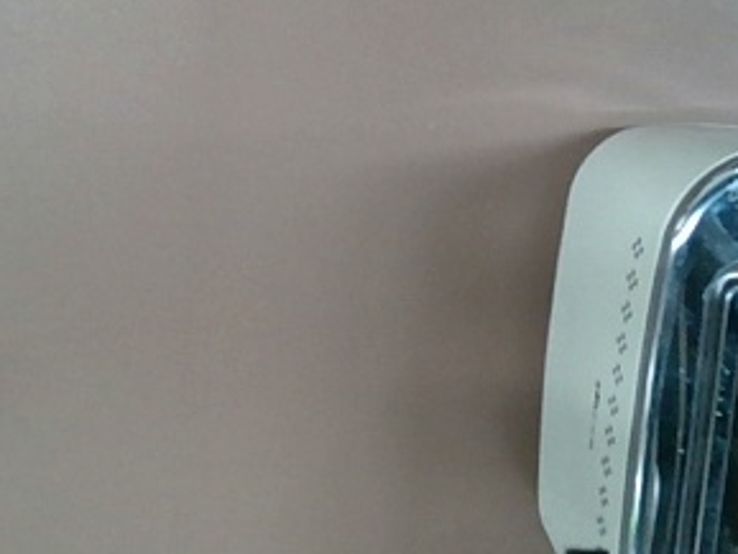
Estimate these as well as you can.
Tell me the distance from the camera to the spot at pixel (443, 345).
Looks like 21.9 in.
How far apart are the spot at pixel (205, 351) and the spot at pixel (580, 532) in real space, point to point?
Around 8.7 in, point to point.
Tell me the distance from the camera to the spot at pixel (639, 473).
About 15.3 in from the camera.
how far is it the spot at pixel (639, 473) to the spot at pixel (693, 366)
They're about 1.9 in apart.
